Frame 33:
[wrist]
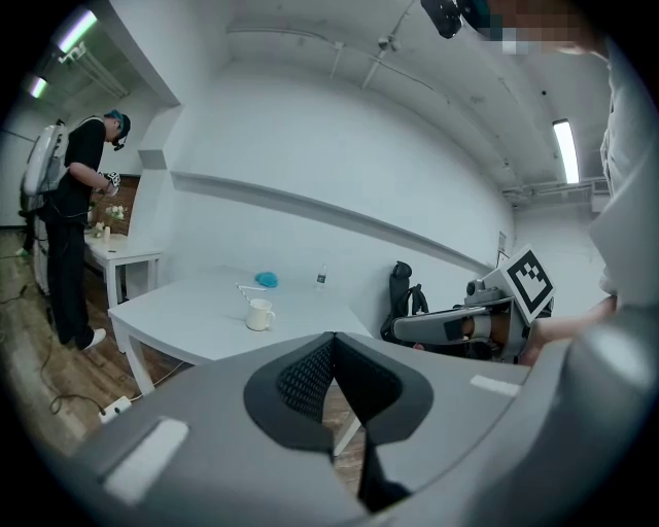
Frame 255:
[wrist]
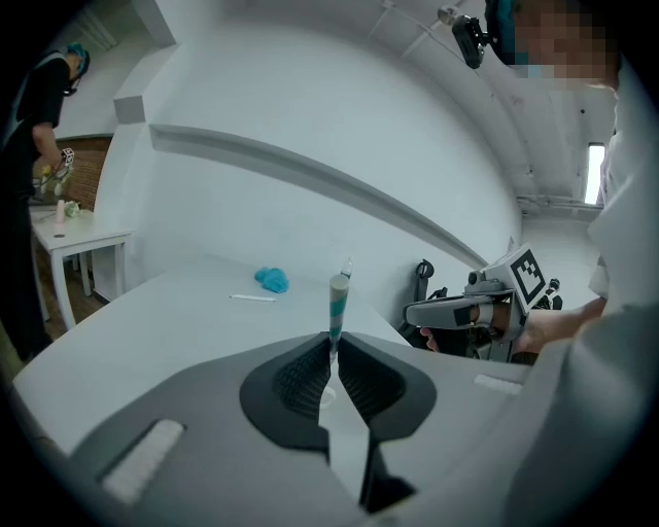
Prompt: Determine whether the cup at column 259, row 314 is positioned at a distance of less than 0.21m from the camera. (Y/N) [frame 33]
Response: N

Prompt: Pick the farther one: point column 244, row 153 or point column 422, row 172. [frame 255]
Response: Point column 422, row 172

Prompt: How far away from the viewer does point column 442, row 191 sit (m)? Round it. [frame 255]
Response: 1.2m

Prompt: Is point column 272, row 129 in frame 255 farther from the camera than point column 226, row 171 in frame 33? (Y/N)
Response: N

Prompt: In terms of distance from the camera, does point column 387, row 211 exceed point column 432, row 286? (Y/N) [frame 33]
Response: N

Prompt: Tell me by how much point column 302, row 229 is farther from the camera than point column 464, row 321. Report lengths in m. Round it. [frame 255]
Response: 0.9m

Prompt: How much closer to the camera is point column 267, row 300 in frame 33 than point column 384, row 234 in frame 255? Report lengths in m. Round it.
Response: 0.5m

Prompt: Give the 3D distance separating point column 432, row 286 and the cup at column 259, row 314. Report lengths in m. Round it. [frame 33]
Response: 2.1m

